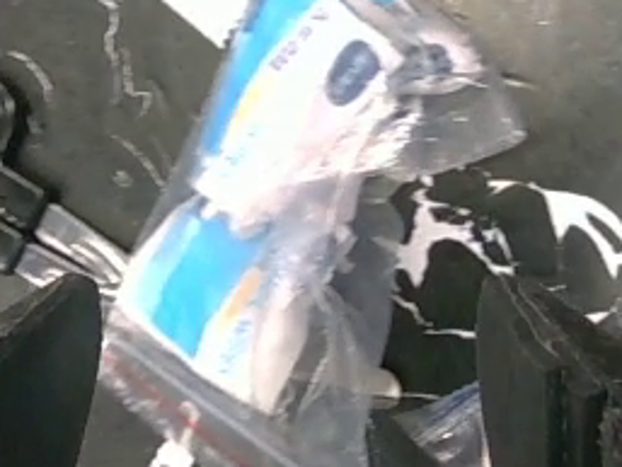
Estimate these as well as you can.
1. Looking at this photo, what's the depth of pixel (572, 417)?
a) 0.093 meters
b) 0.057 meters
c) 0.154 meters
a
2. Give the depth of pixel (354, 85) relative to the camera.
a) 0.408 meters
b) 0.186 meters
b
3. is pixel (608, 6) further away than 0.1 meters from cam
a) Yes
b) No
a
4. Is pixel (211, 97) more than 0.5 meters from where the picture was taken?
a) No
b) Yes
a
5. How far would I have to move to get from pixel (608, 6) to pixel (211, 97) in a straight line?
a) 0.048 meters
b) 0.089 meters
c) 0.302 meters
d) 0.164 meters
b
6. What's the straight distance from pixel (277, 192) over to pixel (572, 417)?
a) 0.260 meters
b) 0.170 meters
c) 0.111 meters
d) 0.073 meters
c
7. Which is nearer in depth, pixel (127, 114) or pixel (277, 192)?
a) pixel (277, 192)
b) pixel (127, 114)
a
